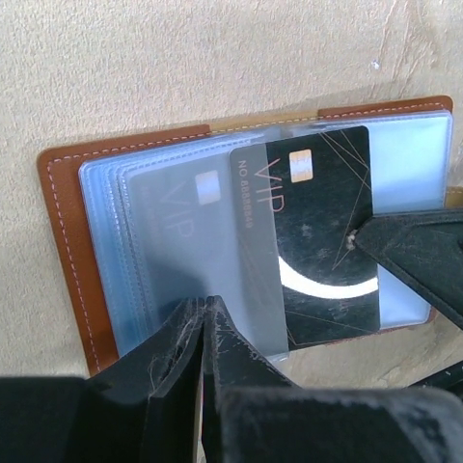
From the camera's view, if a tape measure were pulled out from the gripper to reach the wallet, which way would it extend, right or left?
Left
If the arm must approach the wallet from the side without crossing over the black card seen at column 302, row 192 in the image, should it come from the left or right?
Left
